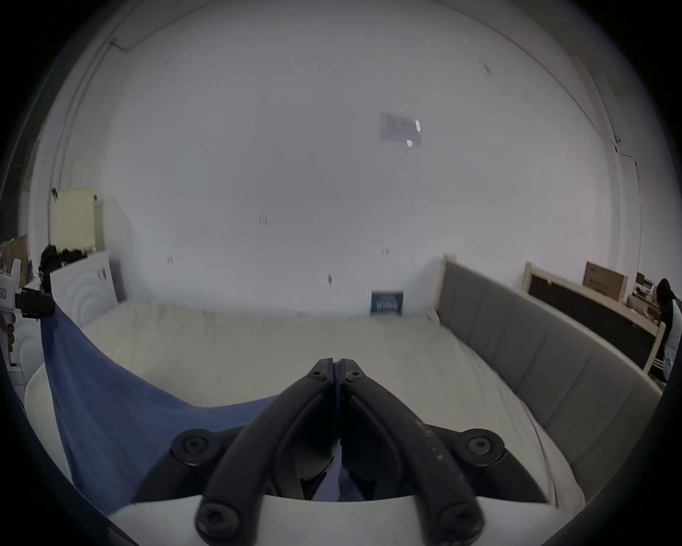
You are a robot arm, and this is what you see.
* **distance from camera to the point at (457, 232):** 100.2 cm
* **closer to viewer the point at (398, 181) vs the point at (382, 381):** the point at (382, 381)
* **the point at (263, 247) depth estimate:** 95.5 cm
